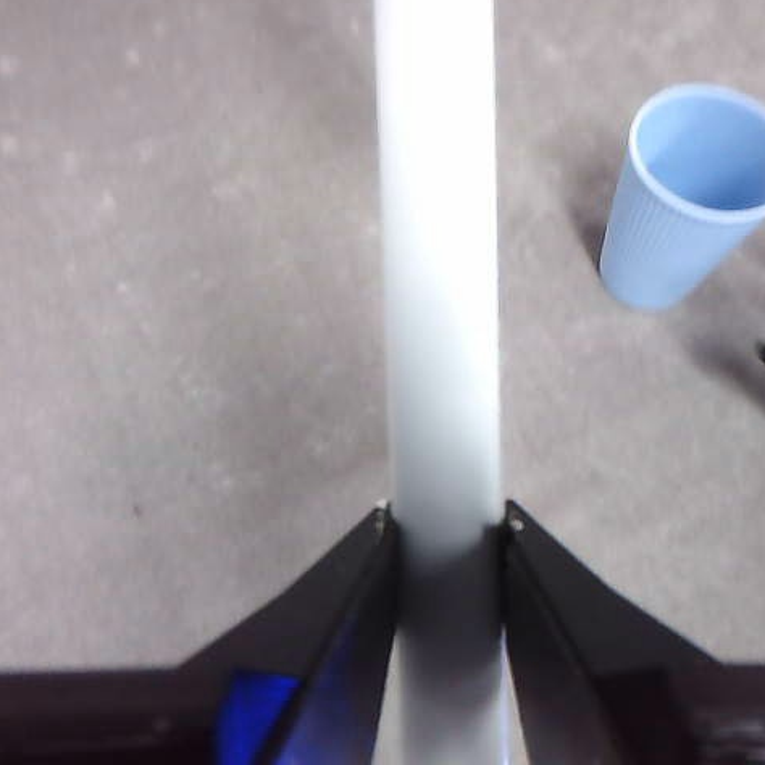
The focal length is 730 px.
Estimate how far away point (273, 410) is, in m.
0.401
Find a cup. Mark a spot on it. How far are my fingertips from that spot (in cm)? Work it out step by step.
Where the fingertips would meet: at (453, 554), depth ≈ 12.3 cm
Cup: at (710, 167), depth ≈ 40.6 cm
Ahead = object depth − fingertip depth = 40.6 − 12.3 = 28.3 cm
Right of the fingertips ≈ 14.4 cm
Down from the fingertips ≈ -14.7 cm
Straight-line distance = √(ahead² + right² + down²) = √(28.3² + 14.4² + (-14.7)²) = 35.0 cm
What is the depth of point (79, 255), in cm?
43.8
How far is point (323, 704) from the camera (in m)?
0.085
